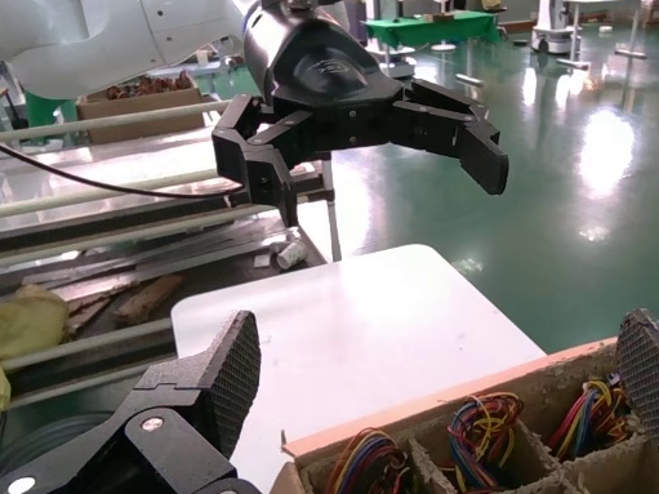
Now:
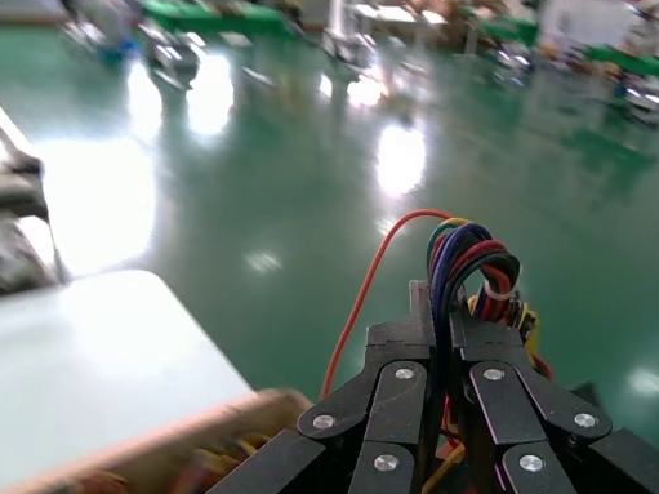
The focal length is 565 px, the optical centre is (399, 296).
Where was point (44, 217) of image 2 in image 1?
[331, 201]
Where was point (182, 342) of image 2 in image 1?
[468, 307]
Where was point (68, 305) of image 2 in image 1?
[359, 273]
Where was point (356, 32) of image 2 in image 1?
[567, 25]
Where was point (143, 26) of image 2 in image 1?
[365, 45]
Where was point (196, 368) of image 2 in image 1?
[487, 331]
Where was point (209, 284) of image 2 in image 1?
hidden
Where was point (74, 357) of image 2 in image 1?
[373, 318]
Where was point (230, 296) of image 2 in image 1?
hidden
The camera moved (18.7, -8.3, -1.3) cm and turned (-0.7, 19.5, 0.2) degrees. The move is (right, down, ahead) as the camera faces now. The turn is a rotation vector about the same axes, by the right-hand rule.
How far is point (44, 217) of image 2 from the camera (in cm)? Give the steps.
Same point in image 1: (331, 201)
Lens distortion: small
With the camera's turn undone = (331, 201) rotated by (0.7, -19.5, -0.2) degrees = (118, 184)
Parallax in x = 118 − 44 = 74 px
Pixels from centre = 118 − 399 = -281 px
Depth = (focal length × move right − pixels from centre × move ahead) / parallax = (565 × 18.7 − (-281) × (-1.3)) / 74 = (10565.5 − 365.3) / 74 = 10200.2 / 74 = 137.8 cm
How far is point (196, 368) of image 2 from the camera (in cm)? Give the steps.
Same point in image 1: (487, 331)
Lens distortion: small
With the camera's turn undone = (487, 331) rotated by (0.7, -19.5, -0.2) degrees = (293, 324)
Parallax in x = 293 − 196 = 97 px
Pixels from centre = 293 − 399 = -106 px
Depth = (focal length × move right − pixels from centre × move ahead) / parallax = (565 × 18.7 − (-106) × (-1.3)) / 97 = (10565.5 − 137.8) / 97 = 10427.7 / 97 = 107.5 cm
